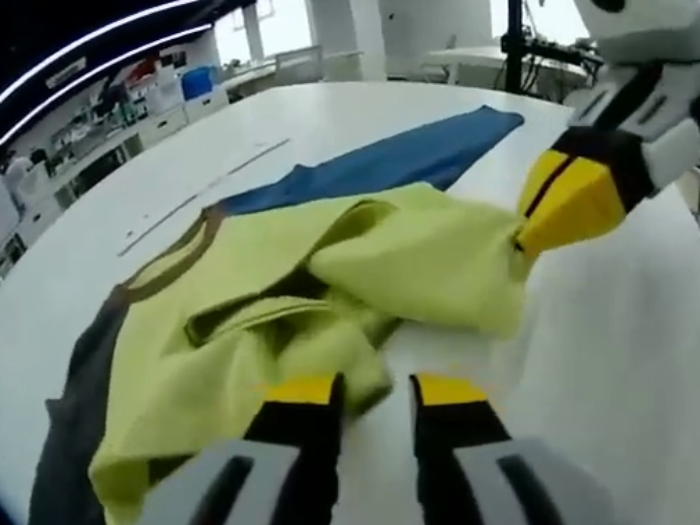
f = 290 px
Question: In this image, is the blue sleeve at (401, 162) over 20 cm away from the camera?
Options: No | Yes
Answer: Yes

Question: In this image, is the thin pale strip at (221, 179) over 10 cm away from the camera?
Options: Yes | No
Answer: Yes

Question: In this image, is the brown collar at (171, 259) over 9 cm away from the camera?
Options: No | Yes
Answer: Yes

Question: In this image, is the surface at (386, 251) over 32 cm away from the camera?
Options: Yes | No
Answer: No

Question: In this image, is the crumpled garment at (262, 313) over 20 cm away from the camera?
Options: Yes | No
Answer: No

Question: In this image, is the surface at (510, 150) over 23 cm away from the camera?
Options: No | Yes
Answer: Yes

